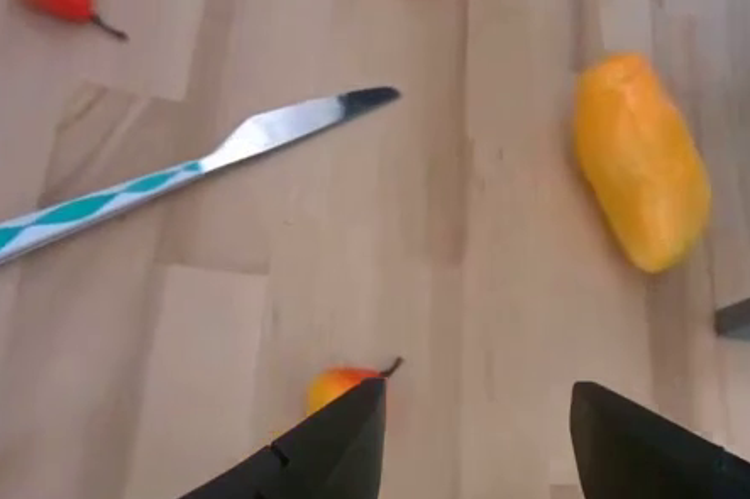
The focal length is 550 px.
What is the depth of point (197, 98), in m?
0.255
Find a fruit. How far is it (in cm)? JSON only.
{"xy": [639, 158], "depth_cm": 27.7}
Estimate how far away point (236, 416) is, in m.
0.226
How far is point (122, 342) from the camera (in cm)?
21.9
